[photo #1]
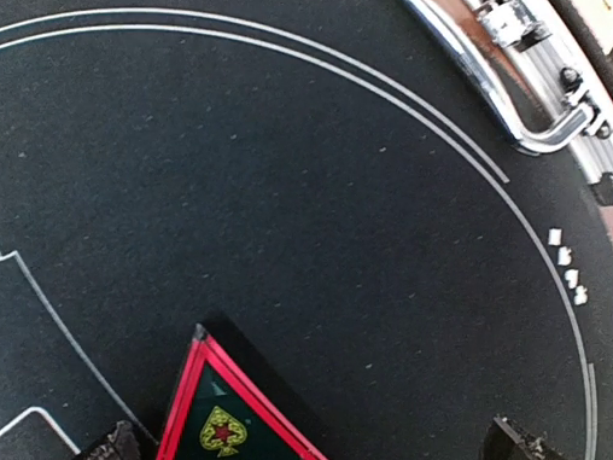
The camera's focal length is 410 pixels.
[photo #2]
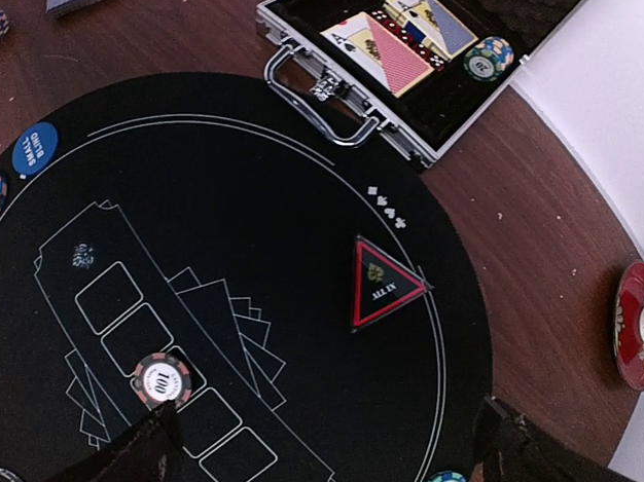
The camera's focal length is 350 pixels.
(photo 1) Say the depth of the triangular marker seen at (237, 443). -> 10.0 cm
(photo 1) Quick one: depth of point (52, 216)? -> 9.3 cm
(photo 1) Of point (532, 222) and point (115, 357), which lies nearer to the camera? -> point (115, 357)
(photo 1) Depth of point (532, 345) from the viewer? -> 14.1 cm
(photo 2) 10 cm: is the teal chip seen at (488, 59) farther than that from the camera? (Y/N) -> Y
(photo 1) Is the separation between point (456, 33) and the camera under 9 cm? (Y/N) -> N
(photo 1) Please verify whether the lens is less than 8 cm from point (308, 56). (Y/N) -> N
